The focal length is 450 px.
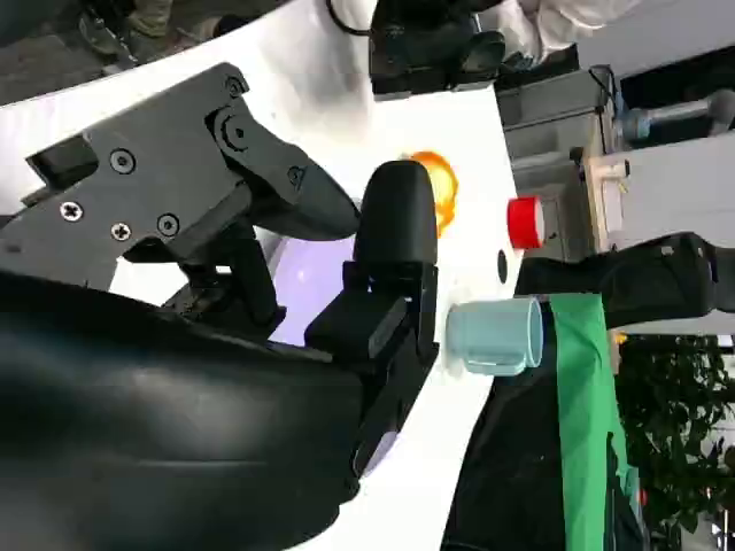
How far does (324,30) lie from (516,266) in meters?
0.593

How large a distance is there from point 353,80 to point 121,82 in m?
0.212

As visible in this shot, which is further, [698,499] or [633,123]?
[698,499]

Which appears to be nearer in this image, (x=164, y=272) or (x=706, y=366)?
(x=164, y=272)

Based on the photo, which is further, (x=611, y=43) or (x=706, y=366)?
(x=706, y=366)

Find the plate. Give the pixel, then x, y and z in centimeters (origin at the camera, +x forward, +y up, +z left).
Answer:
(301, 282), at (28.9, -0.2, 4.2)

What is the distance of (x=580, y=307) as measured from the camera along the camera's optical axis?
116.2 centimetres

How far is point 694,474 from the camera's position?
3.661 m

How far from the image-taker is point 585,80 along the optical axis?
6.297ft

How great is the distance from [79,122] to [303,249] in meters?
0.139

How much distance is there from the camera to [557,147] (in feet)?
6.670

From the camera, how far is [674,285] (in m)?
1.314

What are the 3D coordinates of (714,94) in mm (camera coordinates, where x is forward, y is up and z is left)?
(1847, 769, -1438)

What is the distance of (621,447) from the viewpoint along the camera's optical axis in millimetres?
1276

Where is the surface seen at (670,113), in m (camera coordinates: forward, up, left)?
(1.932, 0.725, -1.312)

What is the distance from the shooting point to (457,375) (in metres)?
0.549

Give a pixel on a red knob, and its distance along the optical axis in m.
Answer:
(524,222), 0.778 m

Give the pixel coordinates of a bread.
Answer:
[438, 191]

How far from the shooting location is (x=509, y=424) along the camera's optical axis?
0.978 metres

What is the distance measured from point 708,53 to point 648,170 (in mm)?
593
